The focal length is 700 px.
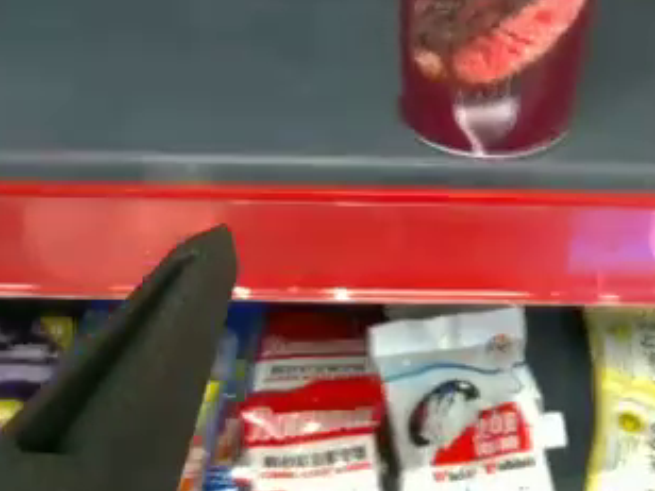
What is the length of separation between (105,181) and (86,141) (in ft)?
0.072

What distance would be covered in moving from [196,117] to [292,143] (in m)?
0.040

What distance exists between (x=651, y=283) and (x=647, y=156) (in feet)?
0.157

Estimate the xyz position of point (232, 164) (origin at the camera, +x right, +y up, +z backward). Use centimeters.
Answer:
(-3.1, 2.7, -25.2)

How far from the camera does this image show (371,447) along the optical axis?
0.577 meters

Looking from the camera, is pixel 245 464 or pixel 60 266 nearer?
pixel 60 266

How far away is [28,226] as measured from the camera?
0.246 metres

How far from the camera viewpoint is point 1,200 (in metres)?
0.245

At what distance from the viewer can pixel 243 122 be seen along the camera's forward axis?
0.886 feet

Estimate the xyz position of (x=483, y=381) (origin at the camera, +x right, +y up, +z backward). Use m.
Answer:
(0.139, -0.121, -0.604)

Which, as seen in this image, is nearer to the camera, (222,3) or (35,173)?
(35,173)

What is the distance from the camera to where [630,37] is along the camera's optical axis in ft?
0.997

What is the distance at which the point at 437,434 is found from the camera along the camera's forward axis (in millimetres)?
582

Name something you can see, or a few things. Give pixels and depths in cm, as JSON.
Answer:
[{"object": "maroon can", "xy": [500, 9], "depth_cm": 19.2}]

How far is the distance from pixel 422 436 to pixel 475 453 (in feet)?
0.154

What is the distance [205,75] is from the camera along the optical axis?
0.298 m

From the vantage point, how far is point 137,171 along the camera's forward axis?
0.254 m

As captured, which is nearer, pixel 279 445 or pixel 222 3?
pixel 222 3
